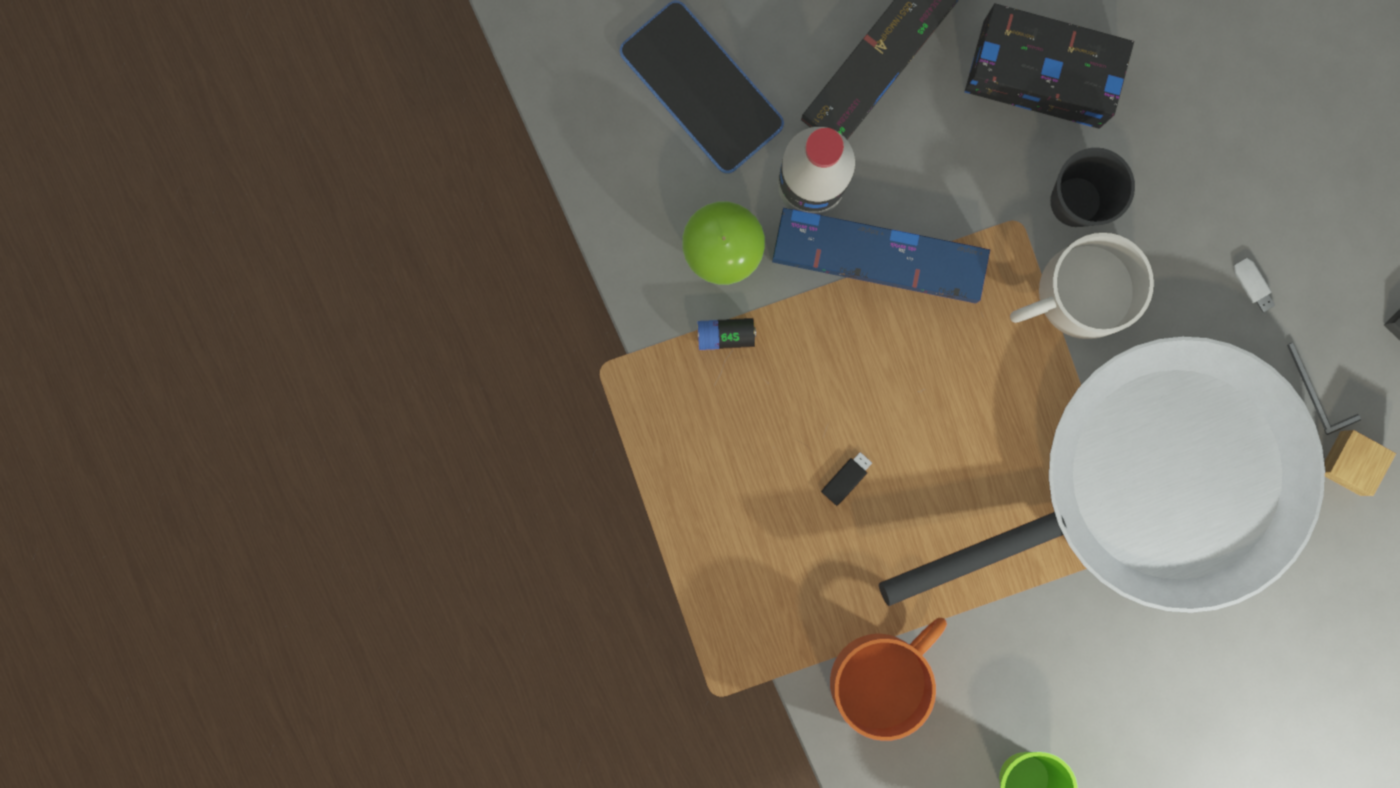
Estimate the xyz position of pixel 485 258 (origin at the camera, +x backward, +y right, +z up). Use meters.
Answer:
(-2.931, -0.263, 0.166)

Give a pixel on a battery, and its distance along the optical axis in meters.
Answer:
(726, 333), 2.105 meters

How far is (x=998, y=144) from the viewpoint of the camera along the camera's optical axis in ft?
7.015

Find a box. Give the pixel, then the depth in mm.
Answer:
(1049,66), 2059 mm

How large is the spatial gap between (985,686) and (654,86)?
60.9 centimetres

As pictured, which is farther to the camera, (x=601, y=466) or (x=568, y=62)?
(x=601, y=466)

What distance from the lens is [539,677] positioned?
9.549 ft

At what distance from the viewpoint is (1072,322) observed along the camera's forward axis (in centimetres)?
204.8

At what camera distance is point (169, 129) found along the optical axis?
2.937m

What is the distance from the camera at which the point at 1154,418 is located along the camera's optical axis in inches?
83.63

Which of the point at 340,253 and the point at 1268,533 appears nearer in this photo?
the point at 1268,533

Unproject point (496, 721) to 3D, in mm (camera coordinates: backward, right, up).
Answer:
(-2908, -248, -398)

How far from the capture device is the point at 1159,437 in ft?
6.967

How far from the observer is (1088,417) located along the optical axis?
212.2cm

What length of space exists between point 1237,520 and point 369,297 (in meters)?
1.218

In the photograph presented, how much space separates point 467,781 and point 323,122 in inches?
32.48

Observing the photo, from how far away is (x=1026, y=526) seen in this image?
2079 millimetres

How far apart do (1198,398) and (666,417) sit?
1.552 ft
